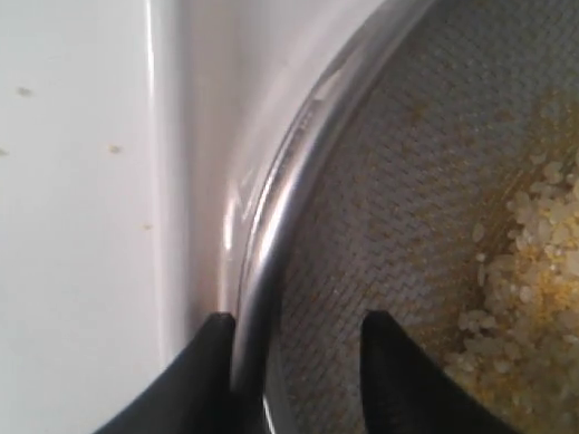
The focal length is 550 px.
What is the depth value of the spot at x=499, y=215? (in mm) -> 137 millimeters
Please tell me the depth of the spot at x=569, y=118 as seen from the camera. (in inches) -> 5.3 inches
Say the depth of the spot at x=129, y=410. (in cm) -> 8.0 centimeters
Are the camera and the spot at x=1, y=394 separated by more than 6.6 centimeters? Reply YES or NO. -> YES
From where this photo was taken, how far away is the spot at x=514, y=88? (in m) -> 0.133 meters
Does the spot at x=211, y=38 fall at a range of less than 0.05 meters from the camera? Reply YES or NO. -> NO
